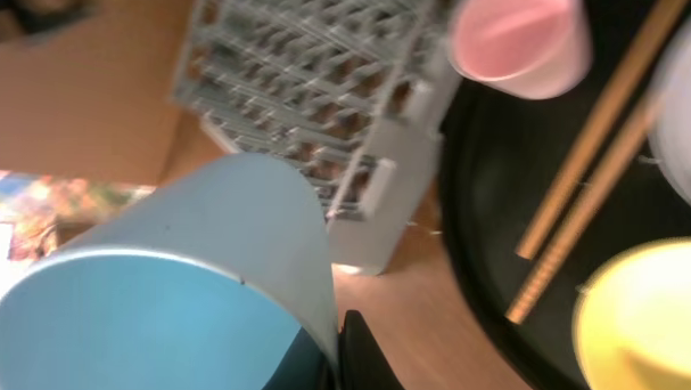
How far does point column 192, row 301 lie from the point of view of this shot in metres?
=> About 0.128 metres
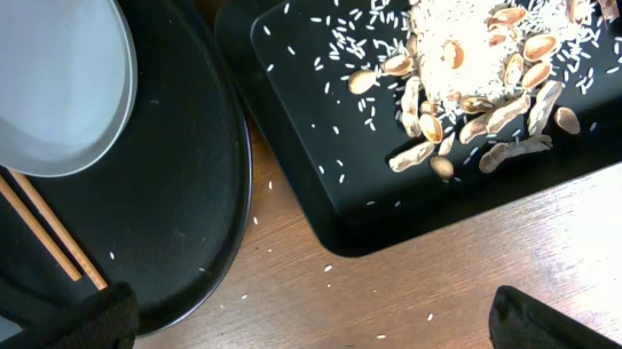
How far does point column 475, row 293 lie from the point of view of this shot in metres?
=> About 0.293 metres
